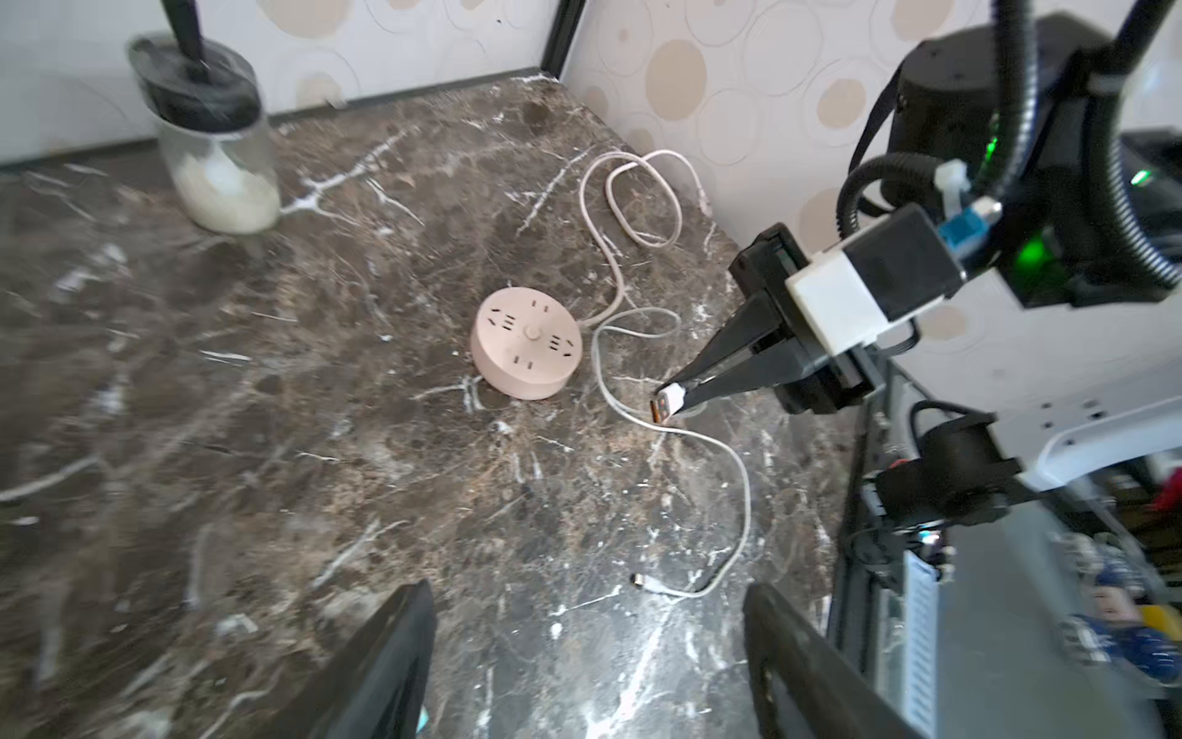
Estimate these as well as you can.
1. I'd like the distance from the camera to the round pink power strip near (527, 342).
Estimated at 14.6 inches.
